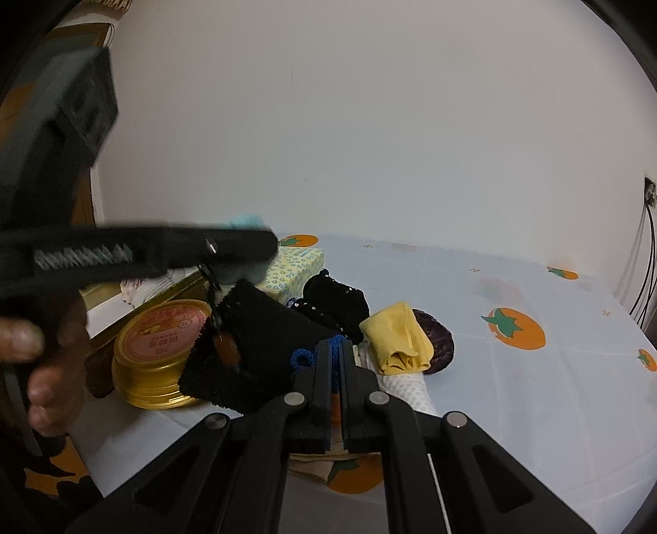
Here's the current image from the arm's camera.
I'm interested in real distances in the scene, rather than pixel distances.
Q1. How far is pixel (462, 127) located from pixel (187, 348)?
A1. about 21 inches

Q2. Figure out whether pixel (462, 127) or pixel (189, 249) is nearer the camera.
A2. pixel (189, 249)

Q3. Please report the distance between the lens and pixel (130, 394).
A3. about 5 inches

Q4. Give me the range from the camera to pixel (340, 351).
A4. about 4 inches

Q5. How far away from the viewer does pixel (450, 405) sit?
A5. about 6 inches

